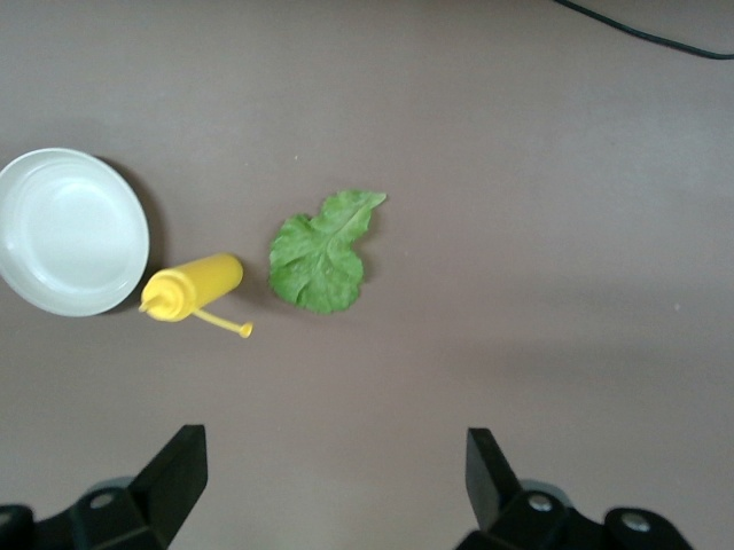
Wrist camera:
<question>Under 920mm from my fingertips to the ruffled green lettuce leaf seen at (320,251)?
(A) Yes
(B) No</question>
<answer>(A)</answer>
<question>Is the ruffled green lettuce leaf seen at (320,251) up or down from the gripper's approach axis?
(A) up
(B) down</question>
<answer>(A)</answer>
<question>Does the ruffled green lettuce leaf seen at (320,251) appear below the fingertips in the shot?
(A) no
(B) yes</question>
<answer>(A)</answer>
